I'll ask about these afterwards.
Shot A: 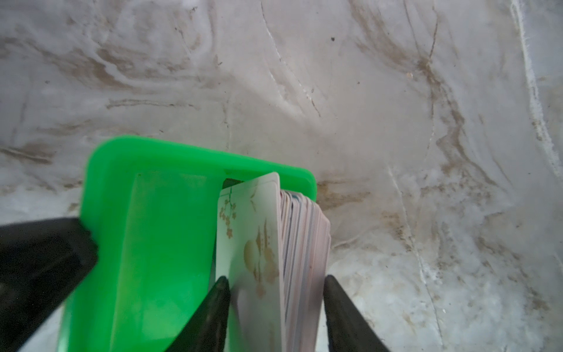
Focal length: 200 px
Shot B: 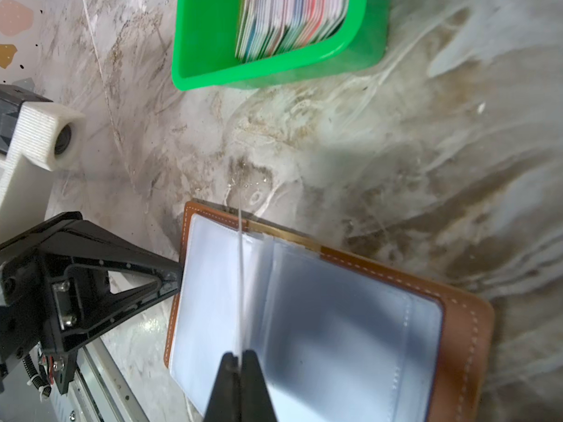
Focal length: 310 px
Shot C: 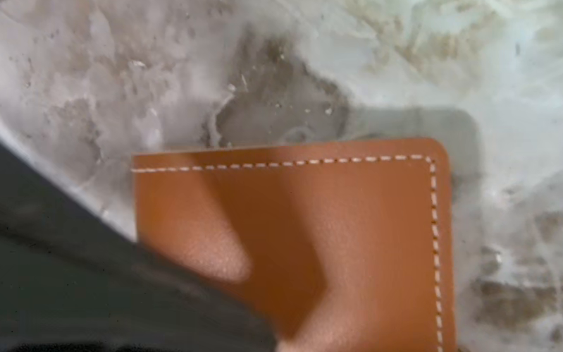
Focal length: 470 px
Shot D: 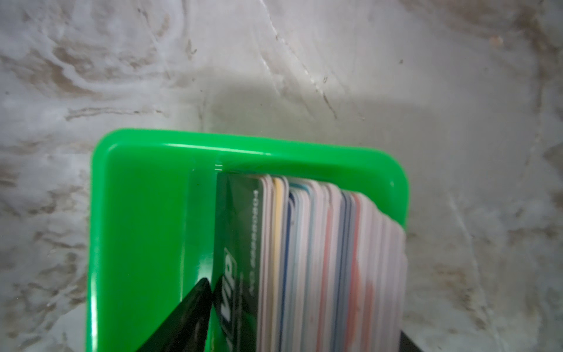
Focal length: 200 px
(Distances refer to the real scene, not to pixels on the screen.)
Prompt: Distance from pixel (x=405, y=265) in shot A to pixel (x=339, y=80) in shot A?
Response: 13.9 centimeters

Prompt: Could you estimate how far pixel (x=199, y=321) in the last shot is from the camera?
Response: 8.0 centimeters

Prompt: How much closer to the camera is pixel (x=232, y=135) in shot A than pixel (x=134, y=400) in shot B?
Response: 11.3 centimeters

